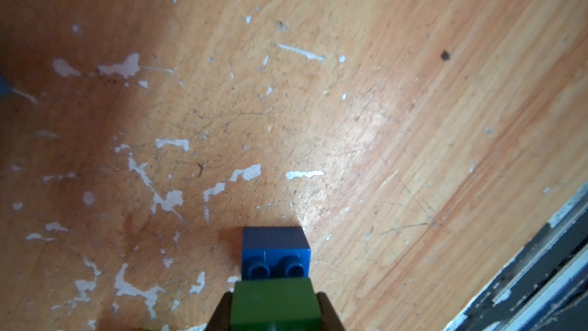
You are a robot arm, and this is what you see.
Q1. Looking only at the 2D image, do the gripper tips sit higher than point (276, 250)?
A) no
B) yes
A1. A) no

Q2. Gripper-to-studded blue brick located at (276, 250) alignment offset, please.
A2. right 0.1 cm, then up 1.7 cm

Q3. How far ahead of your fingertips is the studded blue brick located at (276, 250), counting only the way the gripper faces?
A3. 1.2 cm

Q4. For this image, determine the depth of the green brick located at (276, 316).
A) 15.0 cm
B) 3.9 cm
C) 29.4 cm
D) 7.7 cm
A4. D) 7.7 cm

